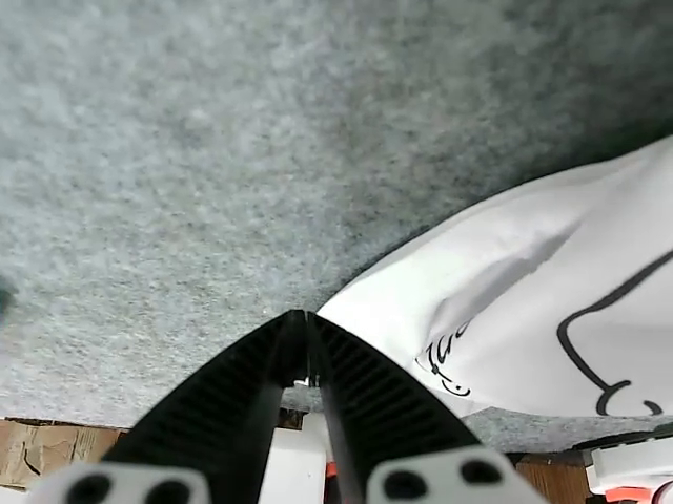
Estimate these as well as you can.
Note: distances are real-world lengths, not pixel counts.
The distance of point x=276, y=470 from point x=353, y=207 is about 0.158 m.
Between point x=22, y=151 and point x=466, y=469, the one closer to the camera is point x=466, y=469.
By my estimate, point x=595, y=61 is 0.086 m from the camera.
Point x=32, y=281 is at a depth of 0.165 m.
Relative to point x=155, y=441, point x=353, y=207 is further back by 0.037 m.
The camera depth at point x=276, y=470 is 0.225 m.
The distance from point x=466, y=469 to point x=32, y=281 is 0.153 m.
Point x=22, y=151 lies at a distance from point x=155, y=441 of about 0.077 m.
